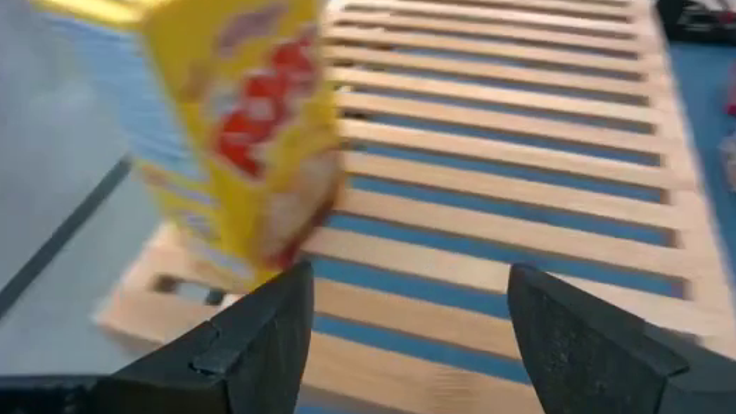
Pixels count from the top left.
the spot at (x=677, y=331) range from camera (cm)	18
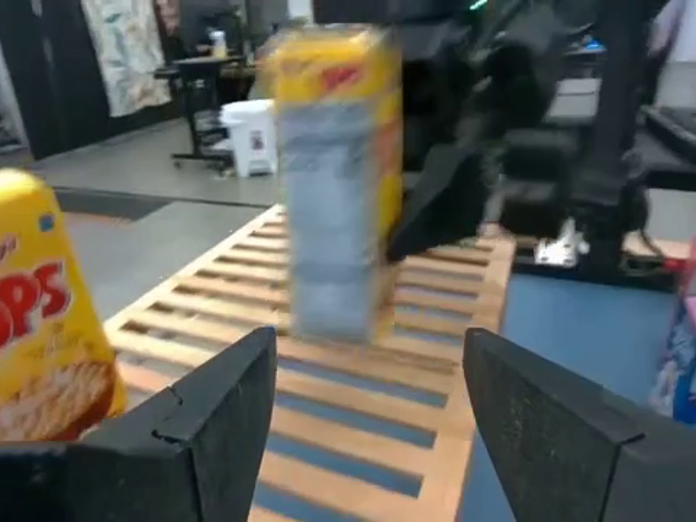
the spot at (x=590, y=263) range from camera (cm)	66
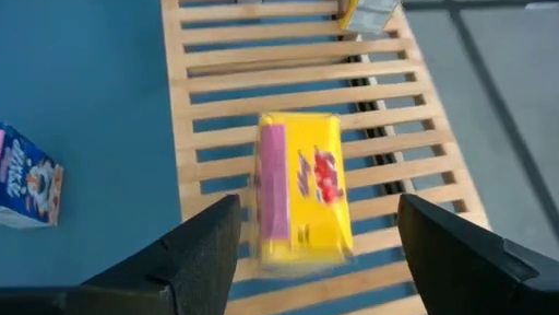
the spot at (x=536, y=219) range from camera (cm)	151
